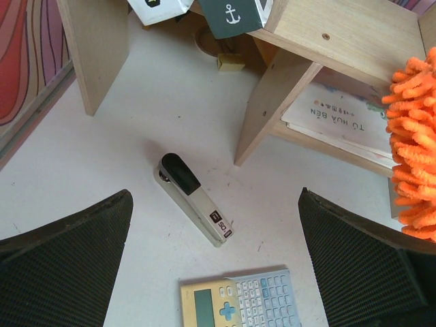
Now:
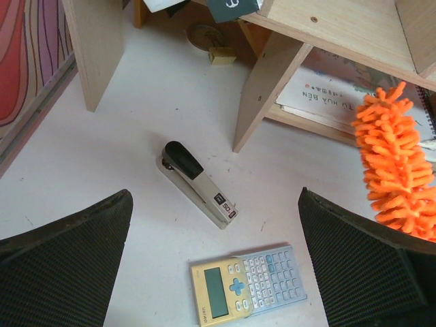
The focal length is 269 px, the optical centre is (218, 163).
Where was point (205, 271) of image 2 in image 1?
[195, 292]
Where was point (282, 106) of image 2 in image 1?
[288, 123]
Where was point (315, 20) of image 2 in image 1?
[327, 38]
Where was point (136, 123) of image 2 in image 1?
[136, 130]
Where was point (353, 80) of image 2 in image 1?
[366, 97]
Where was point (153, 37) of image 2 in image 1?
[160, 39]
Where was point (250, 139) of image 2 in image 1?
[253, 152]
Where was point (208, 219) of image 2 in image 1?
[202, 236]
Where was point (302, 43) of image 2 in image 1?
[311, 62]
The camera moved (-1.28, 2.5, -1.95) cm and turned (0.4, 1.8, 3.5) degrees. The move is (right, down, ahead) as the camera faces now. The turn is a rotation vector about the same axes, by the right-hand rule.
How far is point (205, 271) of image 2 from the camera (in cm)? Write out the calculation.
In image 1: (195, 292)
Lens distortion: small
Corrected for the turn = (195, 292) rotated by (-0.4, -1.8, -3.5) degrees = (194, 296)
Shift in y = 296 - 271 = 25 px
Pixels from centre = 296 - 163 = 133 px
Depth = (focal length · move down - pixels from centre · move ahead) / shift = (269 · 2.5 - 133 · (-1.95)) / 25 = (672.5 - (-259.35)) / 25 = 931.85 / 25 = 37.3 cm
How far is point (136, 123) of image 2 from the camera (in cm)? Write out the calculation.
In image 1: (136, 130)
Lens distortion: small
Corrected for the turn = (136, 130) rotated by (-0.4, -1.8, -3.5) degrees = (125, 137)
Shift in y = 137 - 123 = 14 px
Pixels from centre = 137 - 163 = -26 px
Depth = (focal length · move down - pixels from centre · move ahead) / shift = (269 · 2.5 - (-26) · (-1.95)) / 14 = (672.5 - 50.7) / 14 = 621.8 / 14 = 44.4 cm
